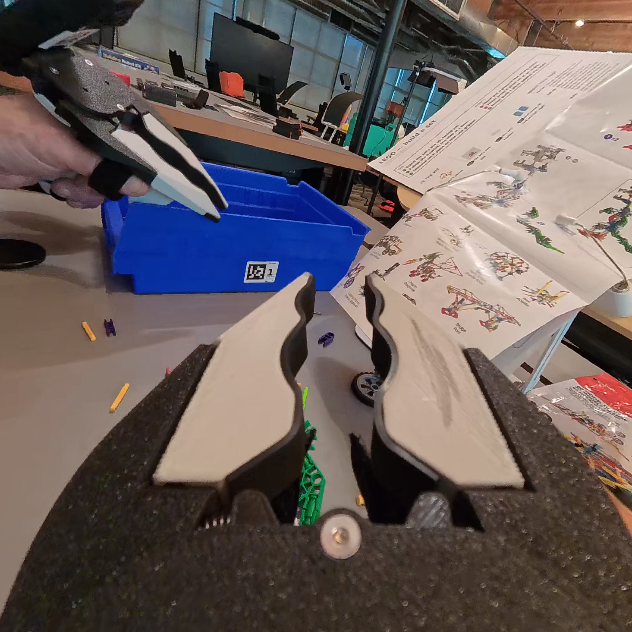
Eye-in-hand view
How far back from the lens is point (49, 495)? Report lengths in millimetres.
206
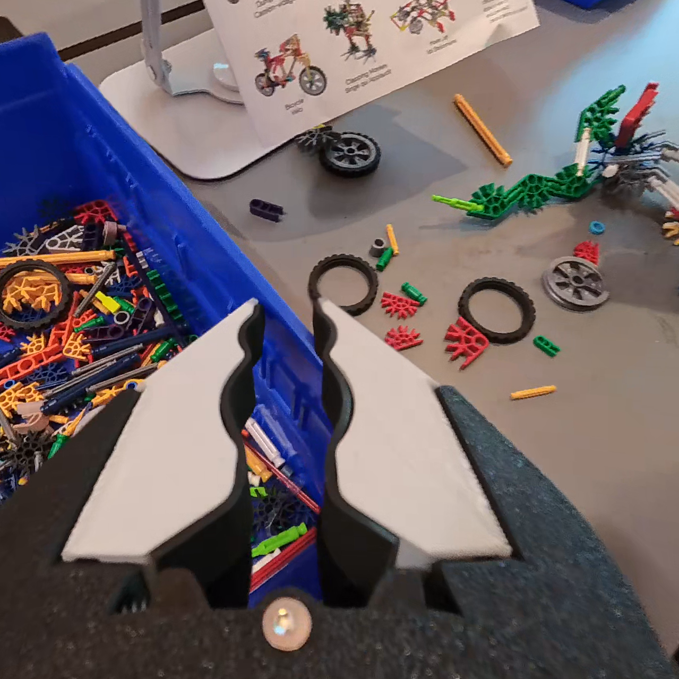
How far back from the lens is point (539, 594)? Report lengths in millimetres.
60
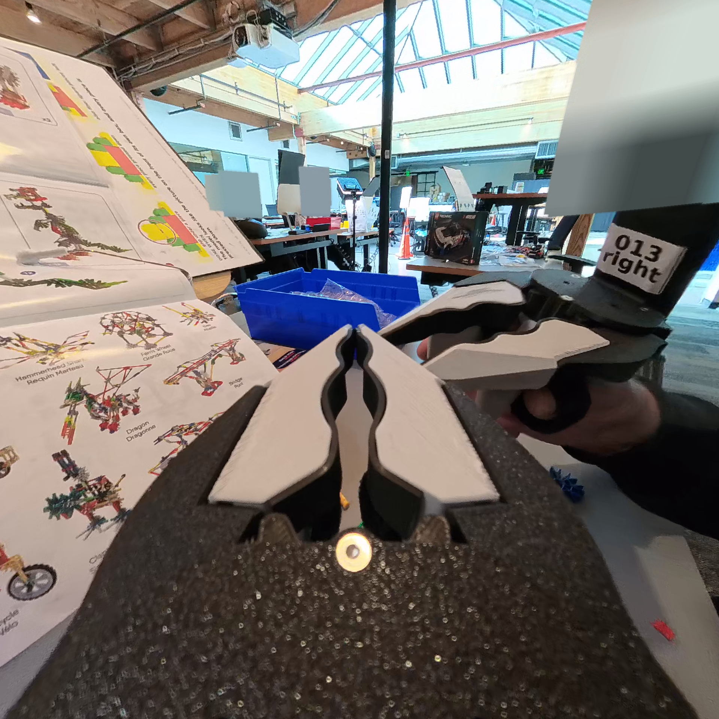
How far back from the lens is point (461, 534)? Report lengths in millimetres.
58
